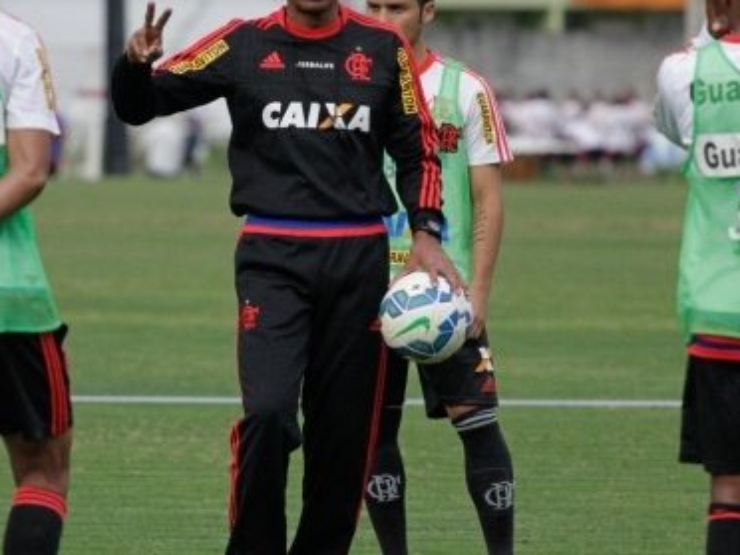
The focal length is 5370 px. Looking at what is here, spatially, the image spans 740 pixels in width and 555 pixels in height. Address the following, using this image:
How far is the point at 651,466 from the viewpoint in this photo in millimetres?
26168

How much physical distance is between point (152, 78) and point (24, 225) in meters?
3.00

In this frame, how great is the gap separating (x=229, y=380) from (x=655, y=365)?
382 cm

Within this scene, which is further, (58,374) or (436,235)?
(436,235)

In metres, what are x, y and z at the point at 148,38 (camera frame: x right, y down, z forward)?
(-0.70, -0.75, 16.96)

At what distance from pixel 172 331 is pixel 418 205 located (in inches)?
921

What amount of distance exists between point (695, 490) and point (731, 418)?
9766 mm

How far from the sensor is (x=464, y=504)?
2386 centimetres

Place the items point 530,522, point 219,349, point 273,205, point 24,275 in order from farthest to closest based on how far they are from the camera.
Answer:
point 219,349 > point 530,522 > point 273,205 > point 24,275

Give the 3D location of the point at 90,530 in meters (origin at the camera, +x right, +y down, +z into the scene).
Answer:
(-1.15, 1.04, 22.00)

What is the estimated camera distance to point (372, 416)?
17956 mm

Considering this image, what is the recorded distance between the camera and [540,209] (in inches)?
3058

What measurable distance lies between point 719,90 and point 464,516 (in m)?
8.65

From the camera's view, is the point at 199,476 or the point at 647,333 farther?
the point at 647,333

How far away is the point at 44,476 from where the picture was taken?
1482 centimetres

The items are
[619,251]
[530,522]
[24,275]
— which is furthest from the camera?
[619,251]

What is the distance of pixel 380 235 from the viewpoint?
698 inches

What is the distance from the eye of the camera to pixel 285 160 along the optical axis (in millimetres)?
17497

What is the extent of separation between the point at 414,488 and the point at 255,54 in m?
7.42

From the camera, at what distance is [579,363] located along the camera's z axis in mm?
36685

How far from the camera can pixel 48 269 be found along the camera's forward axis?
52549mm

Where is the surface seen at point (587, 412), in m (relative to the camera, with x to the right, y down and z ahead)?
(1.24, 0.77, 30.57)
